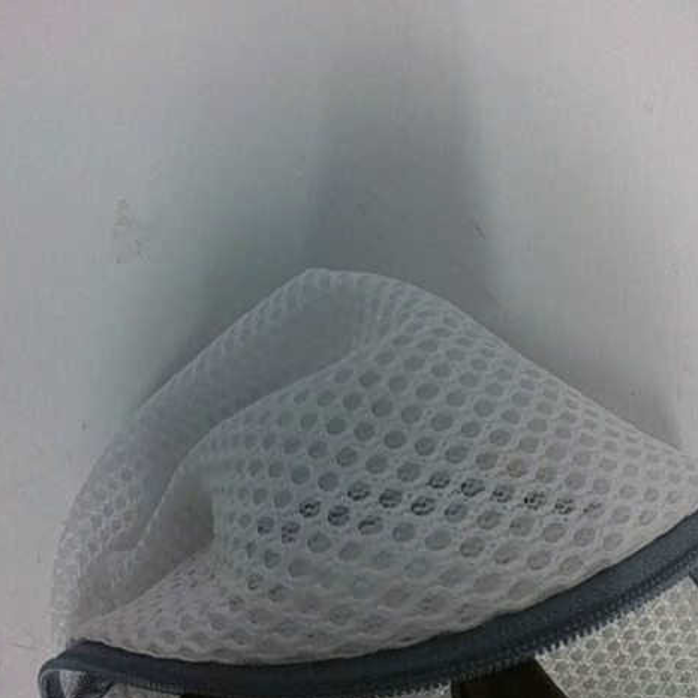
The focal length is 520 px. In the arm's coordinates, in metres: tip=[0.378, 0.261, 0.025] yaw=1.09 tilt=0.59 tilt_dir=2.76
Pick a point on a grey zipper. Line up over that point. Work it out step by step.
Grey zipper: pixel (508, 640)
Spot straight below the gripper: (370, 617)
Offset right in the image ≈ 0.020 m
Offset up in the image ≈ 0.011 m (measured in the arm's xy plane; from this camera angle, the point appears below the landing spot)
Image right, in the arm's axes = (cos(yaw), sin(yaw)) = (cos(1.09), sin(1.09)) = (0.462, 0.887)
Image up, in the arm's axes = (-sin(yaw), cos(yaw)) = (-0.887, 0.462)
Move = offset right × image right + offset up × image up = 0.020 × (0.462, 0.887) + 0.011 × (-0.887, 0.462) = (-0.001, 0.023) m
Goal = tip + move = (0.378, 0.261) + (-0.001, 0.023) = (0.377, 0.284) m
Distance to move = √((-0.001)² + 0.023²) = 0.023 m
Lined up to begin with (within 0.02 m)? 0.023 ≥ 0.02, so no
